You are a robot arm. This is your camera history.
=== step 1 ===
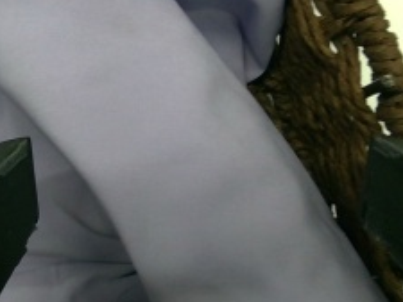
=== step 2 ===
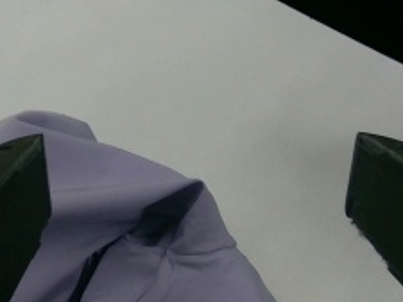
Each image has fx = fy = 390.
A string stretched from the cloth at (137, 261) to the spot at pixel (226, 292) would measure 4.4 centimeters.
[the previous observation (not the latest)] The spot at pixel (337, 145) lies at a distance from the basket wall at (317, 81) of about 2.1 centimeters.
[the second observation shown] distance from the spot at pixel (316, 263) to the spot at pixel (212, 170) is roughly 10.1 centimeters
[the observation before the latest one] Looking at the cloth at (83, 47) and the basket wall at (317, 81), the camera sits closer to the cloth.
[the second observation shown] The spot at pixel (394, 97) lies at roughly 43.8 centimeters from the camera.
